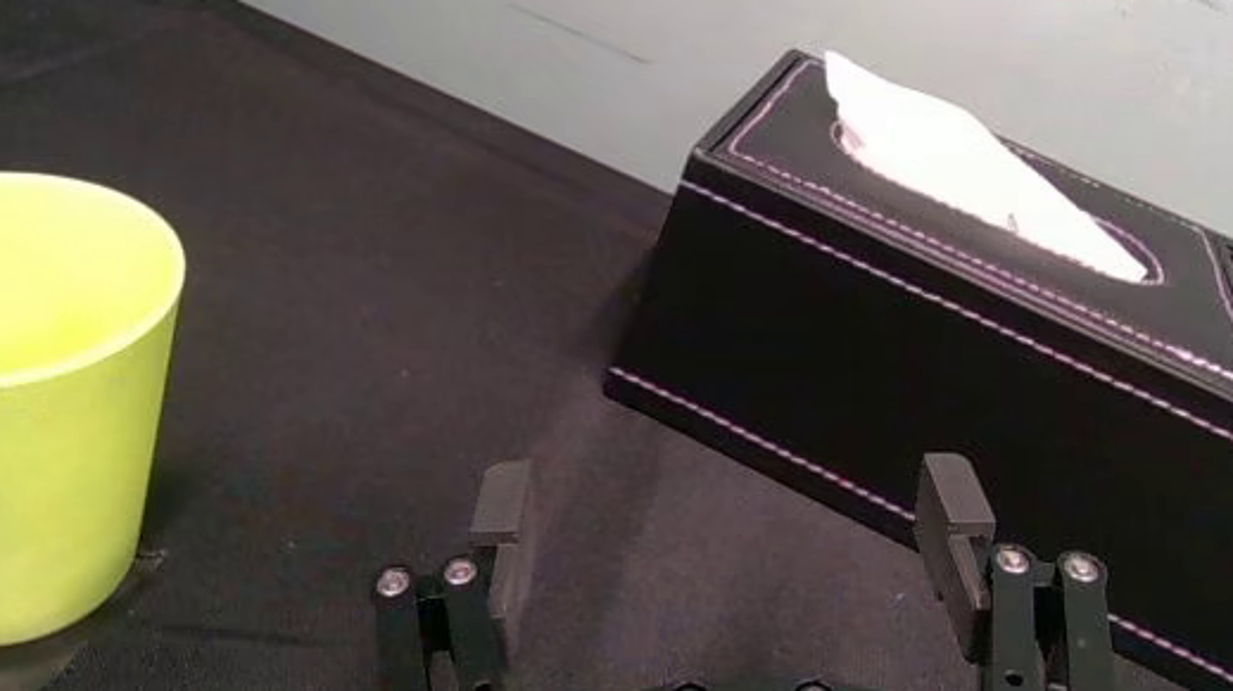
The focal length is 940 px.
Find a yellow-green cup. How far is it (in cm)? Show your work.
Pixel: (36, 279)
Endpoints: (41, 176), (41, 635)
Size in the image = 635 - 176 = 459 px
Actual size: about 9.4 cm
Depth = focal length * actual size / size in the image = 940 * 9.4 / 459 = 19.3 cm
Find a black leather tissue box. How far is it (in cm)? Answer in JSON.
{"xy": [1198, 421], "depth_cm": 24.4}
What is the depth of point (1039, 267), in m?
0.272
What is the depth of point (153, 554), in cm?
21.9
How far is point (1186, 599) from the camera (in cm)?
26.9
